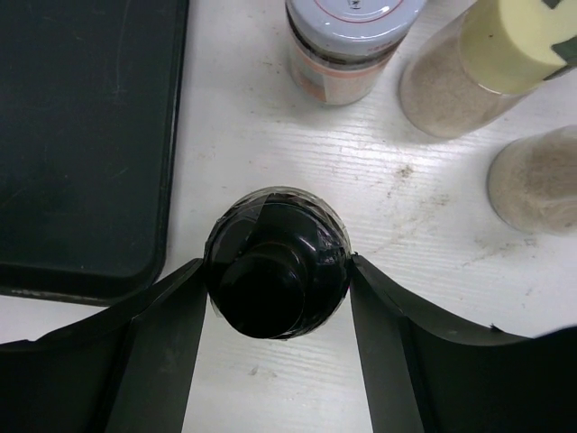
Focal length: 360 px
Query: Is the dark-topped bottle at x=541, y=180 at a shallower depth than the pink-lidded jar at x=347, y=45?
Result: No
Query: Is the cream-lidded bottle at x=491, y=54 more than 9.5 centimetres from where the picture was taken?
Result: Yes
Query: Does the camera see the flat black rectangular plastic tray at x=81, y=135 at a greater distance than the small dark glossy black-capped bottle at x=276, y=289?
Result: Yes
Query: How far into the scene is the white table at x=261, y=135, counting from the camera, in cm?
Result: 24.0
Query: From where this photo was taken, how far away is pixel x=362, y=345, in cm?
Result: 12.4
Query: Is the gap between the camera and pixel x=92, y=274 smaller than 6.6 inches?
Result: No
